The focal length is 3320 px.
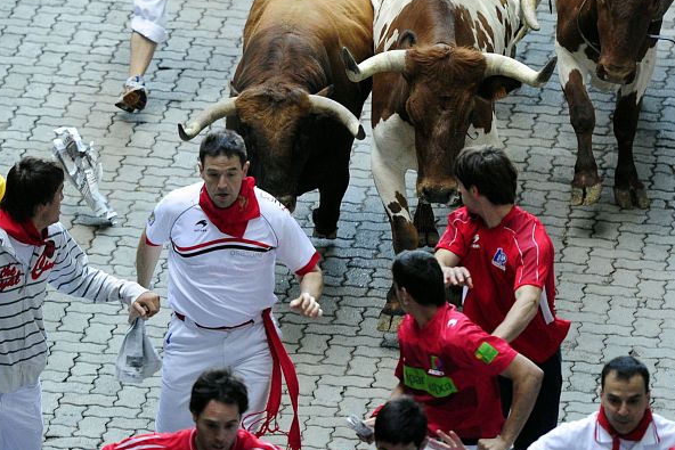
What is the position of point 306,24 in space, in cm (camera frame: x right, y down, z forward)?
(-20, -128, 2112)

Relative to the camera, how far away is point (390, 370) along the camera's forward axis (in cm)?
1901

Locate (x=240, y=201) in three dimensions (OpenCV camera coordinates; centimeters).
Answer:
(-45, -11, 1520)

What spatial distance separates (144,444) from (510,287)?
2.93 metres

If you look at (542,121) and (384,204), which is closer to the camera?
(384,204)

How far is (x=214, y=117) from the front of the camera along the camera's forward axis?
19.6 m

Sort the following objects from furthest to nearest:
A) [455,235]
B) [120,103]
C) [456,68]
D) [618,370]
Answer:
1. [120,103]
2. [456,68]
3. [455,235]
4. [618,370]

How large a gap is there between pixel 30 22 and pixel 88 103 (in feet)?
7.24

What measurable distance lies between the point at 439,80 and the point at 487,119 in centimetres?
100

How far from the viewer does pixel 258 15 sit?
22100mm

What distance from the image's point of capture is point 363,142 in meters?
24.2

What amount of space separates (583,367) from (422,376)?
5.37 m

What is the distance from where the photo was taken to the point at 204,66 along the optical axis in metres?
25.8

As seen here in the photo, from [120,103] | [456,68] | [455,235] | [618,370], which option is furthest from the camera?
[120,103]

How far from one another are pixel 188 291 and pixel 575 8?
7.59 meters

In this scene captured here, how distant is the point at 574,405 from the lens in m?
18.2

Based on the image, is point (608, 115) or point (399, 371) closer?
point (399, 371)

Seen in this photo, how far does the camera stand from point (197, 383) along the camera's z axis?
12.3 meters

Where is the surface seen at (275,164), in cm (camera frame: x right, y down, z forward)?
(-36, -35, 1932)

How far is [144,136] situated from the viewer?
23883 mm

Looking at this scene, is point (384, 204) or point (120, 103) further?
point (120, 103)

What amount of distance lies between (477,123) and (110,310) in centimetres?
248

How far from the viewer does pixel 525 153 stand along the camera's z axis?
77.9 ft
